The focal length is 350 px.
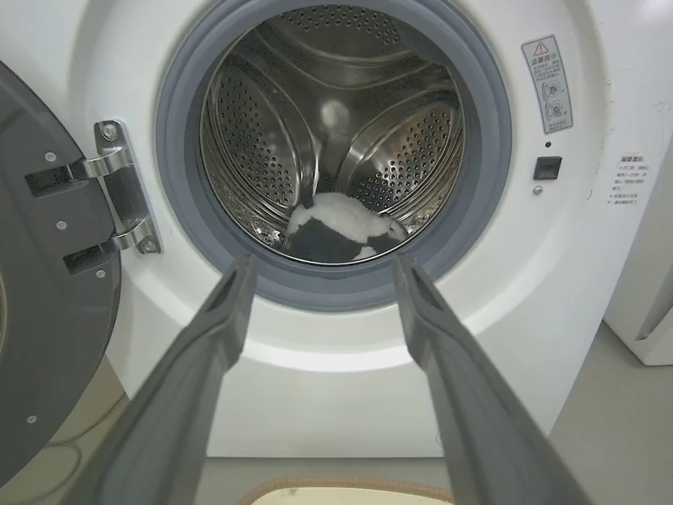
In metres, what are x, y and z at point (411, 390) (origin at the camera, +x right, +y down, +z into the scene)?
(0.098, 0.182, 0.459)

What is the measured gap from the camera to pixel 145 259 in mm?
387

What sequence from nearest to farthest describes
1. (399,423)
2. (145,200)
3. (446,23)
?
(446,23) → (145,200) → (399,423)

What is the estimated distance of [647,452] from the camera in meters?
0.554

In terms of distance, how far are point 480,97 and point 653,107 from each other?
0.143 meters

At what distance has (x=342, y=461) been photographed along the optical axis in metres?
0.563

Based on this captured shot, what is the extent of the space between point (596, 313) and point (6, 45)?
63.0cm

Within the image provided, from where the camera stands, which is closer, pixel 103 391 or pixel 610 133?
pixel 610 133

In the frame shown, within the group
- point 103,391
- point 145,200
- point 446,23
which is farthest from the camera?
point 103,391

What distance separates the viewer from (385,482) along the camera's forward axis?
402mm

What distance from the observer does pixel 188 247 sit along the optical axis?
0.382 meters

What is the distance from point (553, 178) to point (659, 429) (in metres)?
0.579

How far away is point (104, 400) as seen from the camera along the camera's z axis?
704mm

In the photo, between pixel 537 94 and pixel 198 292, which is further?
pixel 198 292

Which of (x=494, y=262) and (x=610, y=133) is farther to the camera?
(x=494, y=262)

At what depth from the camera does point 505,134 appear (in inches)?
12.15

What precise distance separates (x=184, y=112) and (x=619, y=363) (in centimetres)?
90.9

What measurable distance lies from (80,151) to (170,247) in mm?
127

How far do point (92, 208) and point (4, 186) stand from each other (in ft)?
0.202

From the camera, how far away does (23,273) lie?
276 millimetres

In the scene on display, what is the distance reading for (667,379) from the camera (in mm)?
668

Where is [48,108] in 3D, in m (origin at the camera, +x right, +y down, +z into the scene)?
(-0.239, -0.119, 0.269)

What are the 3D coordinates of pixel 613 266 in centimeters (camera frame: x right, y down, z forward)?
(28.9, 1.4, 35.6)
